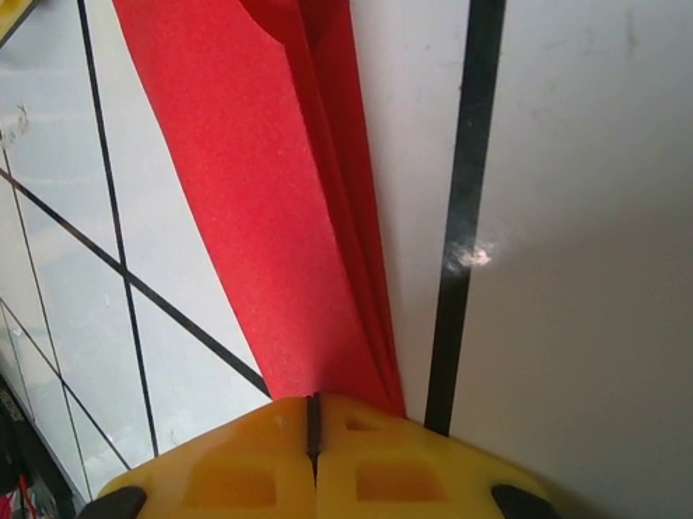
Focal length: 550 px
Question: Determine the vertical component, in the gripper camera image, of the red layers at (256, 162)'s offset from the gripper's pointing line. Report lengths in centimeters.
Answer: Shift 4.4 cm up to line up.

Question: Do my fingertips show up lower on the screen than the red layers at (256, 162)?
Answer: Yes.

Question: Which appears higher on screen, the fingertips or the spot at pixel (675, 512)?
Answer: In the photo, the fingertips appear higher than the spot at pixel (675, 512).

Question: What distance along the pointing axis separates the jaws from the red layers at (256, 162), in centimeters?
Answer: Looks like 0.9 cm.

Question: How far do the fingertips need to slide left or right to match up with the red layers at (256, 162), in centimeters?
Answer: About 0.9 cm left.

